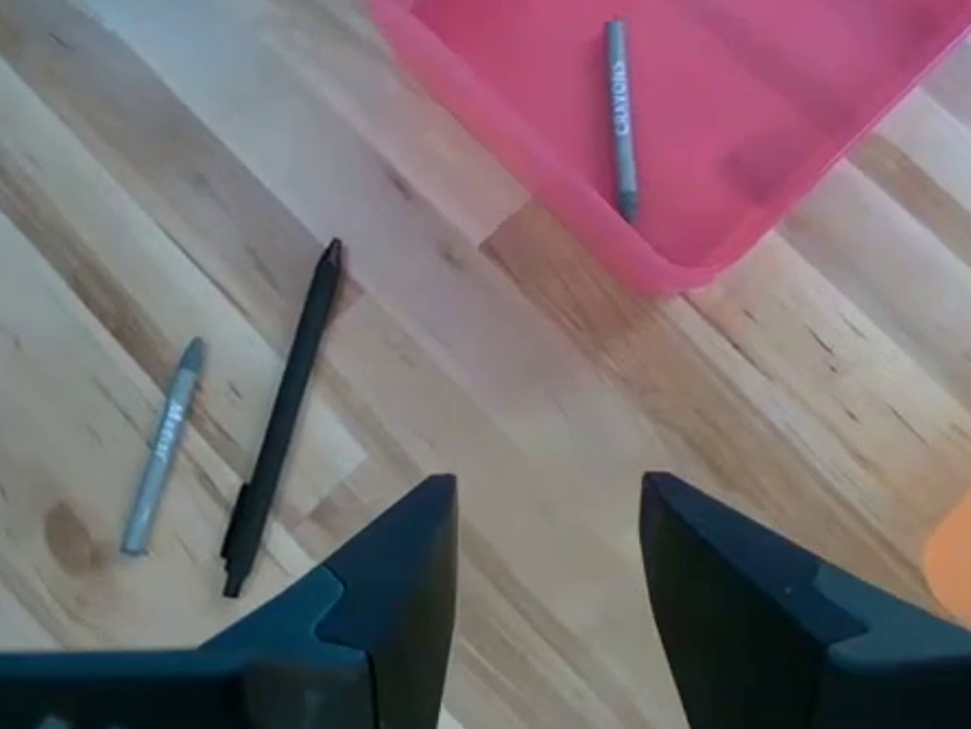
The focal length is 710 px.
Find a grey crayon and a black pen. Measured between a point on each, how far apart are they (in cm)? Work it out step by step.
Grey crayon: at (188, 367), depth: about 28.4 cm
Black pen: at (256, 492), depth: about 27.5 cm
Difference in the image plane: about 5.7 cm
Depth difference = 28.4 - 27.5 = 0.9 cm
Total distance = sqrt(difference in the image plane^2 + depth difference^2) = sqrt(5.7^2 + 0.9^2) = 5.8 cm
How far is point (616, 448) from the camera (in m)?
0.28
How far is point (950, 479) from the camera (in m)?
0.27
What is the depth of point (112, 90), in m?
0.31
